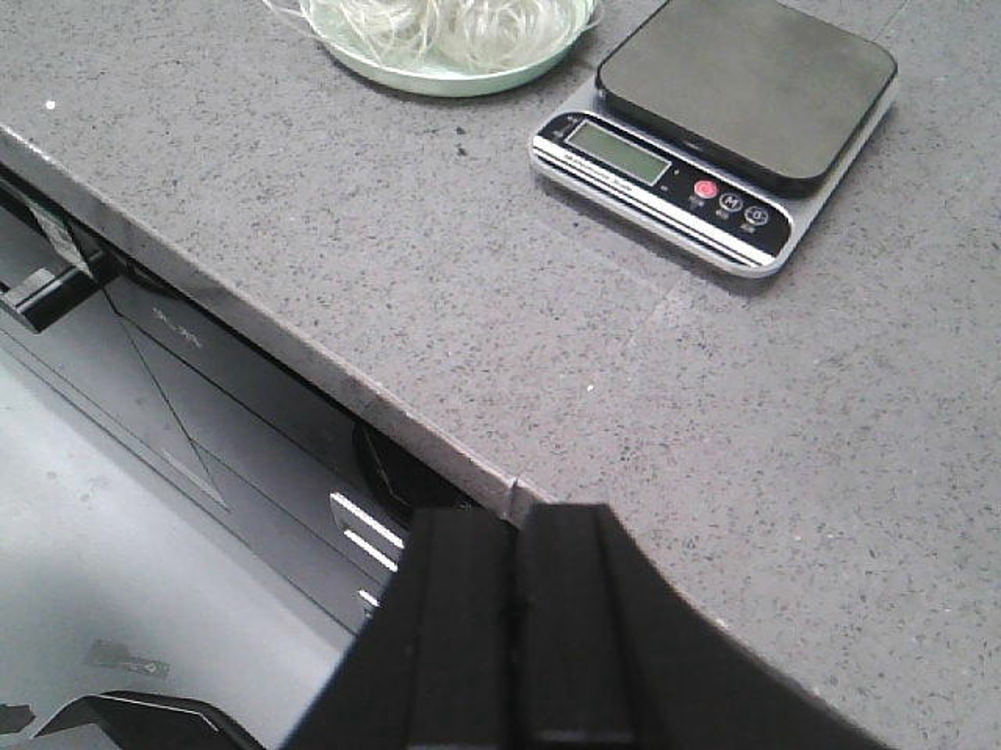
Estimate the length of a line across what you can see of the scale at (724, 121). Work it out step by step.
Physical size: about 14.1 cm
Edges: (609, 57), (839, 179)
Apparent size = sqrt((839 - 609)^2 + (179 - 57)^2) = 260 px
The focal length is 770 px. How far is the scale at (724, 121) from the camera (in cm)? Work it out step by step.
Distance from the camera = focal length * physical size / apparent size = 770 * 14.1 / 260 = 41.8 cm
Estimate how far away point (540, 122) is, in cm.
45.2
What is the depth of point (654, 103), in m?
0.414
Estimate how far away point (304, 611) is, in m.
1.119
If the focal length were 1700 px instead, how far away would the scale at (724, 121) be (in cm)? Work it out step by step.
Distance from the camera = focal length * physical size / apparent size = 1700 * 14.1 / 260 = 92.2 cm
